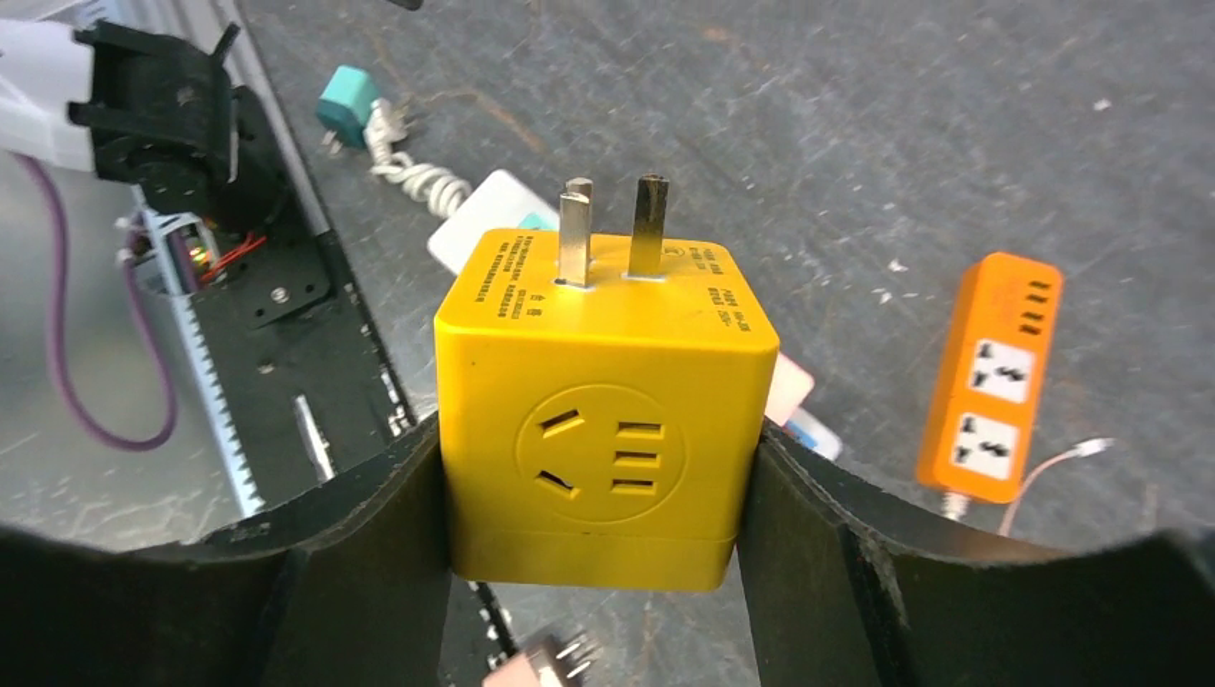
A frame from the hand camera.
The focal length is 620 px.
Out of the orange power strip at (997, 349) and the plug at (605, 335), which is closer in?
plug

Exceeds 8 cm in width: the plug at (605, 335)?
no

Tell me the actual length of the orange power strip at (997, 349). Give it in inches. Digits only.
6.2

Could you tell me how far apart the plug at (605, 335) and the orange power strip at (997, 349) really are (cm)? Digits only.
37.9

